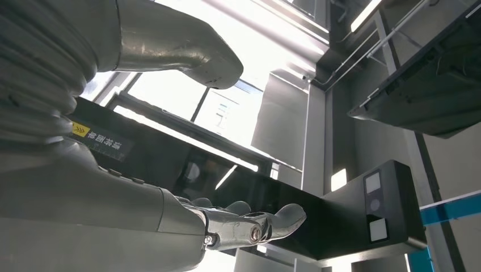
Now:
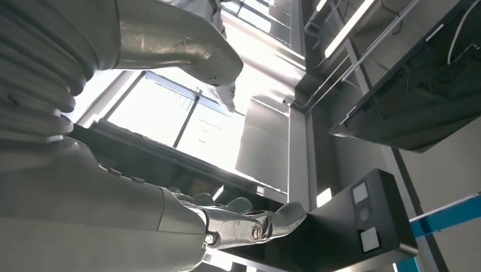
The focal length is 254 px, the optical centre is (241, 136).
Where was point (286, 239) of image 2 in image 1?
hidden
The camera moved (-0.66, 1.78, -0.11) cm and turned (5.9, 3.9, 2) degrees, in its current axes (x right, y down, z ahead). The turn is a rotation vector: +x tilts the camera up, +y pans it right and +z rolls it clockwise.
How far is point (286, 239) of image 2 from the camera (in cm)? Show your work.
In image 1: hidden, so can't triangulate
Estimated depth ≈ 48.1 cm
